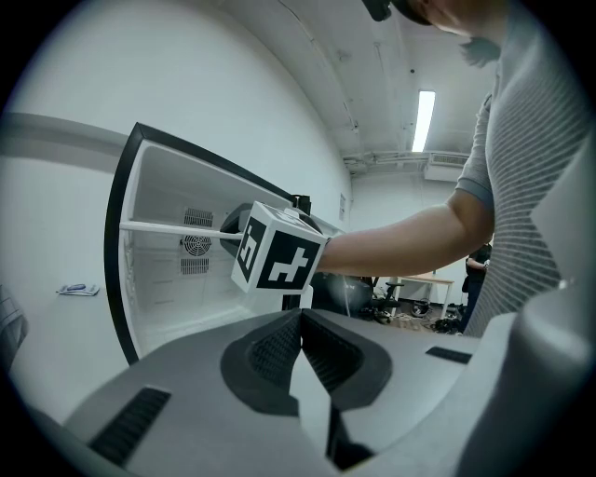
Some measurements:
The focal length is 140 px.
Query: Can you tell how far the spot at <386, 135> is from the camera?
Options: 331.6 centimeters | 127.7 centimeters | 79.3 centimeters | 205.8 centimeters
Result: 205.8 centimeters
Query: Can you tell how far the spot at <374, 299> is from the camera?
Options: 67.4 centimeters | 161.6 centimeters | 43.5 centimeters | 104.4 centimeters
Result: 161.6 centimeters
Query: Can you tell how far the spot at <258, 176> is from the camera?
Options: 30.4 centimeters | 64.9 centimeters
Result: 30.4 centimeters
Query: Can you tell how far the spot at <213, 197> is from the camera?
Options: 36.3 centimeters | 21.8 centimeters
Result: 36.3 centimeters
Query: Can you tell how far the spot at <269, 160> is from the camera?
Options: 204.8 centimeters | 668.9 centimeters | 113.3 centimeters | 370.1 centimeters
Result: 113.3 centimeters
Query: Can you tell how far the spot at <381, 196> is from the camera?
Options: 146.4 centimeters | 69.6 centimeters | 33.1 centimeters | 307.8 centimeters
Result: 307.8 centimeters
